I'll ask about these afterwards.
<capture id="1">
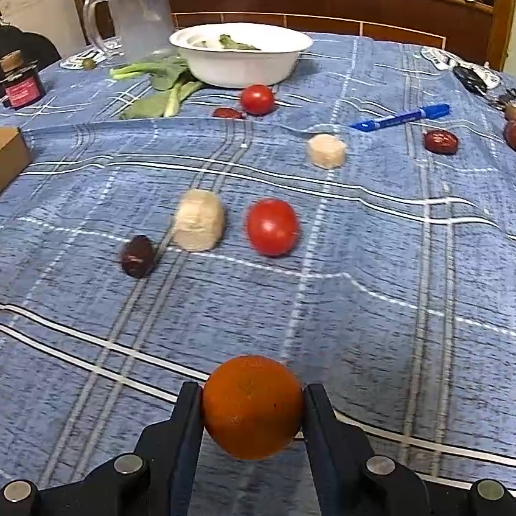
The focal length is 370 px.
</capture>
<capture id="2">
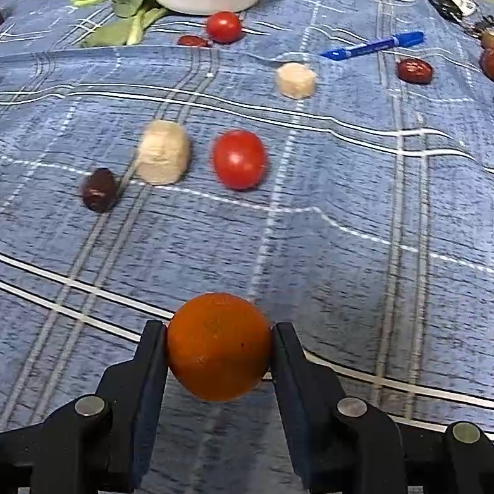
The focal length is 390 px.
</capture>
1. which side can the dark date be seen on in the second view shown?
Left.
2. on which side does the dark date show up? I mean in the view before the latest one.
Left.
